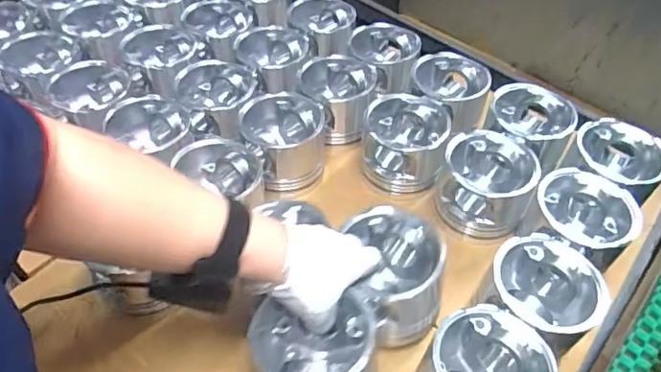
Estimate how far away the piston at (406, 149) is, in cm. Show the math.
Endpoints: (402, 93), (402, 193)
Actual size ≈ 13.6 cm
Apparent size = 193 − 93 = 100 px
Focal length ≈ 540 px
Depth = focal length × actual size / apparent size = 540 × 13.6 / 100 = 73.4 cm
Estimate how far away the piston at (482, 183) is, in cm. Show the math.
Endpoints: (487, 129), (487, 238)
Actual size ≈ 13.9 cm
Apparent size = 238 − 129 = 109 px
Depth = focal length × actual size / apparent size = 540 × 13.9 / 109 = 68.9 cm
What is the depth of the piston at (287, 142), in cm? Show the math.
Endpoints: (281, 91), (281, 192)
Actual size ≈ 13.7 cm
Apparent size = 192 − 91 = 101 px
Depth = focal length × actual size / apparent size = 540 × 13.7 / 101 = 73.2 cm
